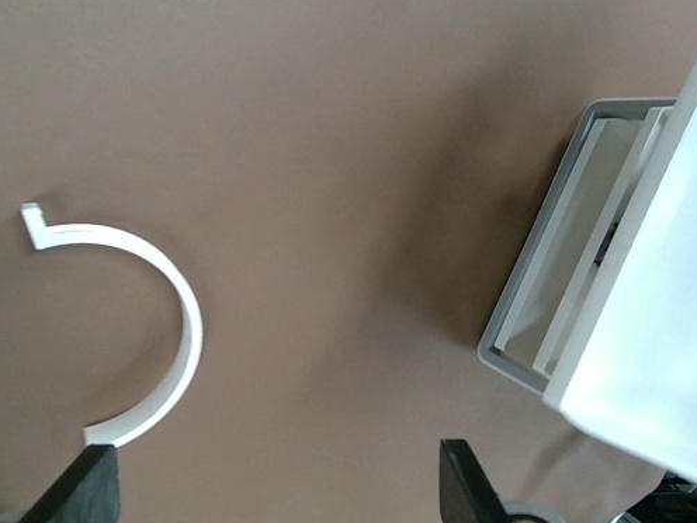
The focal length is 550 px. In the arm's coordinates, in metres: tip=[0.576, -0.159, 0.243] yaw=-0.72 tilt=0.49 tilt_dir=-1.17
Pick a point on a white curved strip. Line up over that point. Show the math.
White curved strip: pixel (120, 430)
Spot straight below the gripper: (148, 252)
Offset right in the image ≈ -0.035 m
Offset up in the image ≈ -0.129 m
Image right, in the arm's axes = (cos(yaw), sin(yaw)) = (cos(-0.72), sin(-0.72)) = (0.752, -0.659)
Image up, in the arm's axes = (-sin(yaw), cos(yaw)) = (0.659, 0.752)
Move = offset right × image right + offset up × image up = -0.035 × (0.752, -0.659) + (-0.129) × (0.659, 0.752) = (-0.111, -0.074) m
Target = tip + move = (0.576, -0.159) + (-0.111, -0.074) = (0.465, -0.233) m
Distance to move = √((-0.111)² + (-0.074)²) = 0.133 m
Lined up before the move (within 0.02 m)? 0.133 ≥ 0.02, so no
